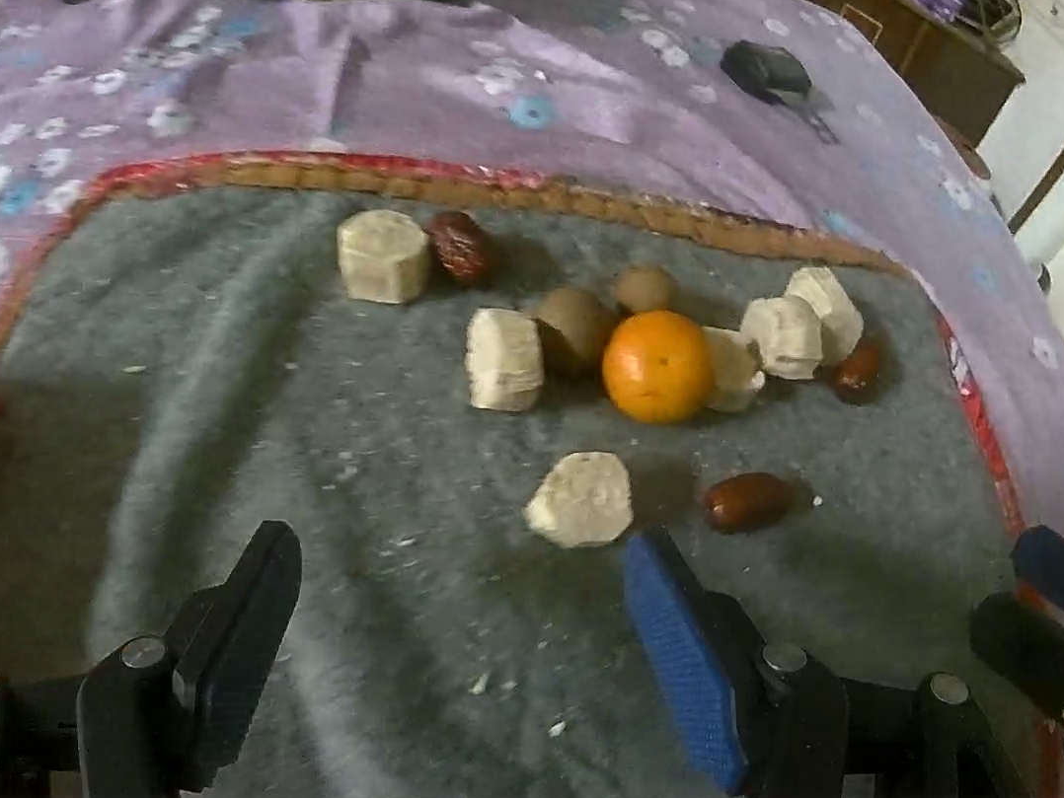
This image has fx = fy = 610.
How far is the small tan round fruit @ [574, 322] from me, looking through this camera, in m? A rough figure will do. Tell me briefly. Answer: Approximately 0.18 m.
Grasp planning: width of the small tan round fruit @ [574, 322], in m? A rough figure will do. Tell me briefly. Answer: Just about 0.02 m.
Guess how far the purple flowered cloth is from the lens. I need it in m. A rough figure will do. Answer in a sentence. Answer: It's roughly 0.28 m from the lens.
